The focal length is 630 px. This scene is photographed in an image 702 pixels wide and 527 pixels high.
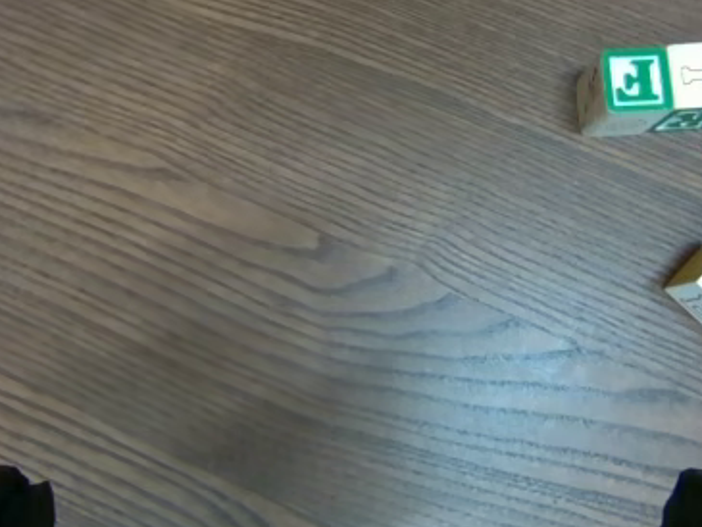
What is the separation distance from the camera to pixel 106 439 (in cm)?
28.3

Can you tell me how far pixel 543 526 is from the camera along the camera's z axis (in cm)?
28.0

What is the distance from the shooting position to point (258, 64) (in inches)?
12.37

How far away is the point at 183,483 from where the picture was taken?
28.0 cm

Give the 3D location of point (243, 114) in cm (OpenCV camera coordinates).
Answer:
(-5.4, -7.3, 31.0)

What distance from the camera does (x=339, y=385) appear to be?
0.289m

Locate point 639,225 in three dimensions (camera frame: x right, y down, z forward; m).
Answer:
(0.138, -0.018, 0.304)

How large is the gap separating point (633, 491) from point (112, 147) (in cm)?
29.5

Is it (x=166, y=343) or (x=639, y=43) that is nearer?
(x=166, y=343)

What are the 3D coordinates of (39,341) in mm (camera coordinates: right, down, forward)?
(-148, 37, 289)

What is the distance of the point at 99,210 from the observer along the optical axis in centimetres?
30.0

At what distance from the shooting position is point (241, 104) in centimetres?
31.1

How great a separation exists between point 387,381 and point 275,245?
83 mm

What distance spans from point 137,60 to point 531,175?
0.204 m

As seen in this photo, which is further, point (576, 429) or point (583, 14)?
point (583, 14)

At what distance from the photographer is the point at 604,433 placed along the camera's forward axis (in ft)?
0.943

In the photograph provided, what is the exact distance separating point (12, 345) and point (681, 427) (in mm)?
315

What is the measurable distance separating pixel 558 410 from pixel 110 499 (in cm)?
21.0

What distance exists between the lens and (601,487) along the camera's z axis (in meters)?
0.283

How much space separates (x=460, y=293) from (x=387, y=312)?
0.117 ft

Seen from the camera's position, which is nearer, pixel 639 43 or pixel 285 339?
pixel 285 339
